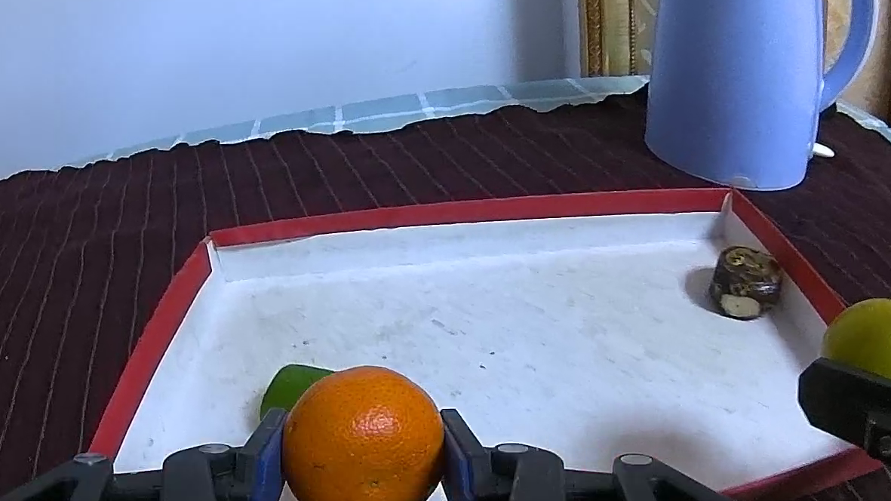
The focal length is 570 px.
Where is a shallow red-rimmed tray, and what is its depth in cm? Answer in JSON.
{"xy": [566, 313], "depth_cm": 27.0}
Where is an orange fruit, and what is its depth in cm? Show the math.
Position in the image: (366, 432)
Edges: (282, 447), (441, 447)
Apparent span = 441 - 282 = 159 px
Actual span ≈ 3.7 cm
Distance from the camera = focal length × actual span / apparent span = 570 × 3.7 / 159 = 13.3 cm
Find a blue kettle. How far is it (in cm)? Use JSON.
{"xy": [743, 85], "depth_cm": 32.4}
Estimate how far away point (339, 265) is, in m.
0.322
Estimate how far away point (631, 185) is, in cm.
37.6
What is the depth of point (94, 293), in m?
0.354
